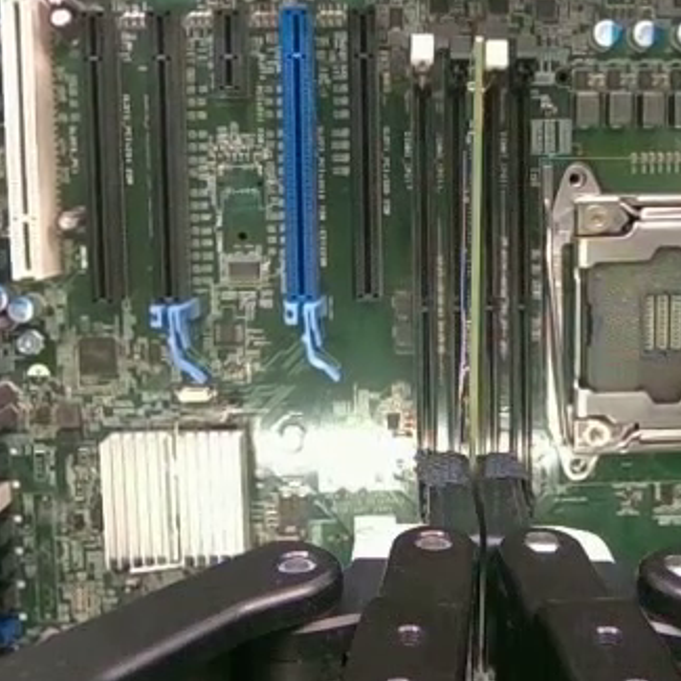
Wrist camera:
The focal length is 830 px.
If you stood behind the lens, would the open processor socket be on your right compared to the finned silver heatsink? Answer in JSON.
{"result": "yes"}
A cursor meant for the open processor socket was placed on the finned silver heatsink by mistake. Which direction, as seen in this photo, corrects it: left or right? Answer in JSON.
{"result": "right"}
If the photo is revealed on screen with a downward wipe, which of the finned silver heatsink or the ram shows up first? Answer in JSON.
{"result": "the ram"}
